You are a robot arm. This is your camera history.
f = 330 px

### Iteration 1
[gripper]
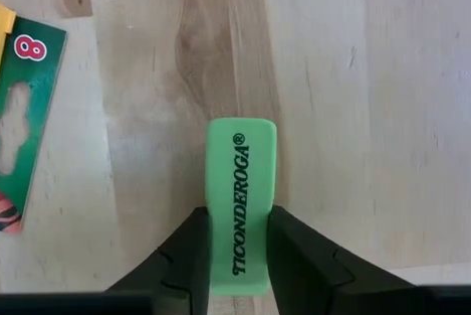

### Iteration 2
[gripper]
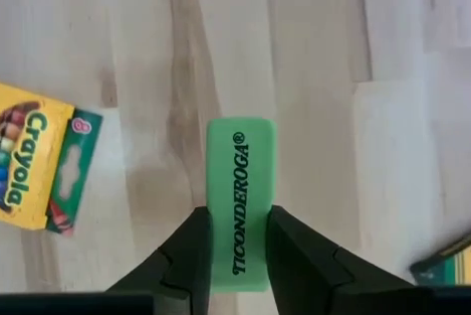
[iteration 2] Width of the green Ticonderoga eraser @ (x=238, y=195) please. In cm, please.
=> Approximately 1.9 centimetres.
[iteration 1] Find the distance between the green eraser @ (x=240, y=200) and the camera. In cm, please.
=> Approximately 10.0 centimetres.
